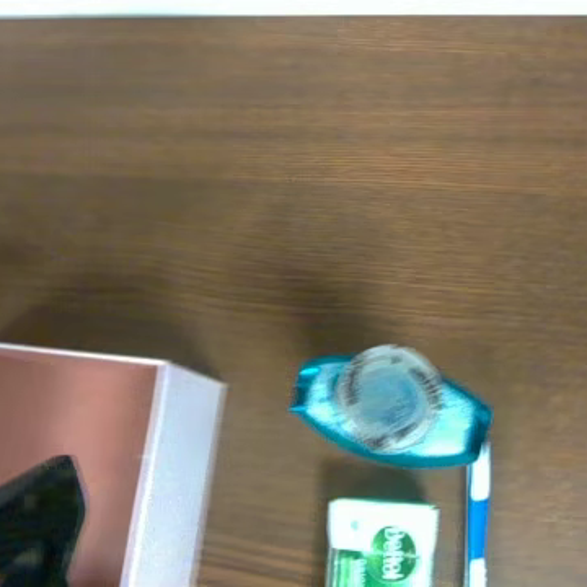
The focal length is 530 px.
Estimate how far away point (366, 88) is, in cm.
39.9
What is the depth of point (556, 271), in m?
0.34
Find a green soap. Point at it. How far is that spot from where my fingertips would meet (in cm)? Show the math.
Where the fingertips would meet: pixel (331, 485), depth ≈ 9.5 cm
Green soap: pixel (382, 532), depth ≈ 28.2 cm
Ahead = object depth − fingertip depth = 28.2 − 9.5 = 18.7 cm
Right of the fingertips ≈ 2.7 cm
Down from the fingertips ≈ 9.4 cm
Total distance = √(ahead² + right² + down²) = √(18.7² + 2.7² + 9.4²) = 21.1 cm
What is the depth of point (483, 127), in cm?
37.9
